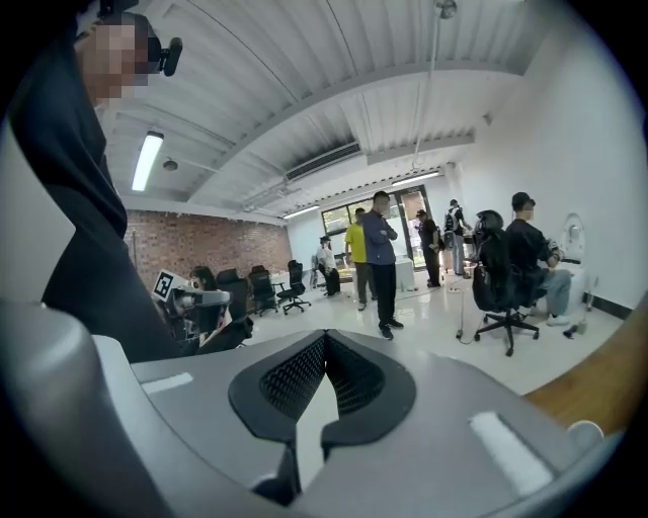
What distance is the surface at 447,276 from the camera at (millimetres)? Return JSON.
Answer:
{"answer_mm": 2975}
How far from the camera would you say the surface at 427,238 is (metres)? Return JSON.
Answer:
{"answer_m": 2.581}
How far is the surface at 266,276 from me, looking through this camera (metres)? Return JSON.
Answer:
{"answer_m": 3.438}
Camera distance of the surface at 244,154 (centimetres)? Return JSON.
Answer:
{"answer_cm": 196.0}
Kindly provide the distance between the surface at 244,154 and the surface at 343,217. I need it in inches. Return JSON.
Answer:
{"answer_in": 133.7}
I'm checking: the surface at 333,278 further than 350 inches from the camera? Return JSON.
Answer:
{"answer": false}
